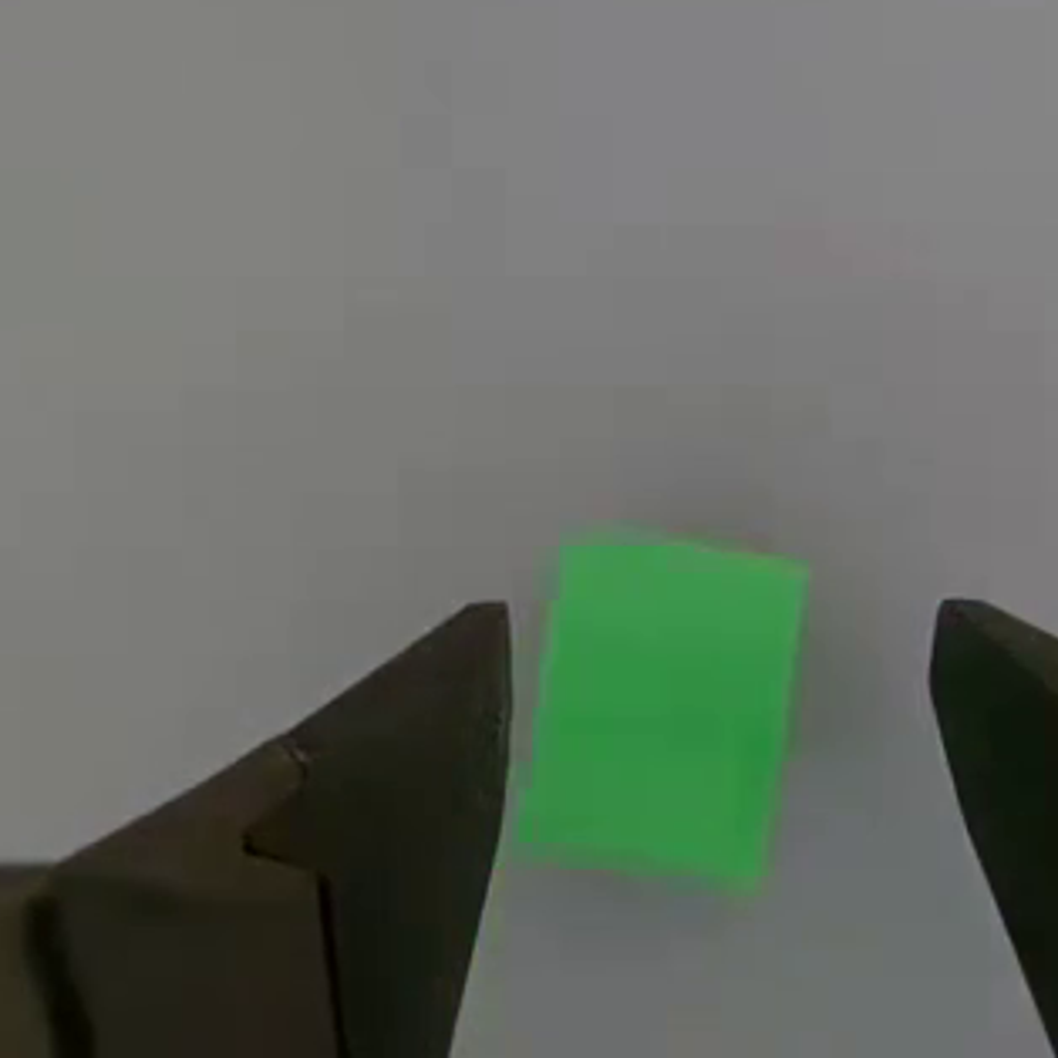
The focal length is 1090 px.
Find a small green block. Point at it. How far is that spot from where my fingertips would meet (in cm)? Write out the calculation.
Where the fingertips would meet: at (727, 647), depth ≈ 10.9 cm
Small green block: at (665, 705), depth ≈ 11.2 cm
Forward = object depth − fingertip depth = 11.2 − 10.9 = 0.3 cm
Right of the fingertips ≈ -0.6 cm
Down from the fingertips ≈ 0.7 cm
Distance = √(forward² + right² + down²) = √(0.3² + (-0.6)² + 0.7²) = 1.0 cm
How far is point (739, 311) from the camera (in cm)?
14.3
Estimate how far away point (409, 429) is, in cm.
14.2
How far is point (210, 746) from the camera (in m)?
0.139
